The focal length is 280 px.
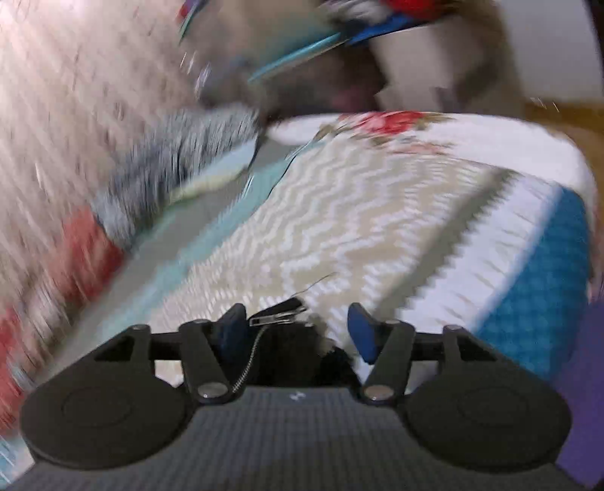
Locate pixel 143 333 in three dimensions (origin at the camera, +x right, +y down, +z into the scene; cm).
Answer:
(-5.3, 2.9, 7.8)

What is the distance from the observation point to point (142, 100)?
978 millimetres

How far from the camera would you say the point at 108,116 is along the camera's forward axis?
922 millimetres

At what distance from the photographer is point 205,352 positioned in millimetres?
72

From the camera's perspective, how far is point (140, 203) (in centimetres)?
61.2

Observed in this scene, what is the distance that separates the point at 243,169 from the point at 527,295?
0.490 metres

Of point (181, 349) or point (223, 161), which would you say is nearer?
point (181, 349)

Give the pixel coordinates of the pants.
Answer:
[290,351]

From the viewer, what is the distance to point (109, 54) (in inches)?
31.86

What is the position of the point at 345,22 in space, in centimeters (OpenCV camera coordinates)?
(6.5, -35.4, 33.7)

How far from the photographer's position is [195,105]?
3.626 feet

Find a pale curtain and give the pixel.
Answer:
[76, 76]

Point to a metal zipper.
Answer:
(277, 316)

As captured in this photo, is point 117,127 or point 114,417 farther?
point 117,127

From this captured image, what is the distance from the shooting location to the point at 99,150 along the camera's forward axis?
3.119 feet

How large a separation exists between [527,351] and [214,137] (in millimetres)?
684

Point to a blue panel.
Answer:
[544,286]

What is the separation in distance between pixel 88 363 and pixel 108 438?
0.029 meters

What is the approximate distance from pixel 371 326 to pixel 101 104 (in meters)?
1.386

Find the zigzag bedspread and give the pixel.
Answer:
(359, 211)

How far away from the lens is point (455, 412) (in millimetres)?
45

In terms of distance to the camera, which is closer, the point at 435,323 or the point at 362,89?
the point at 435,323
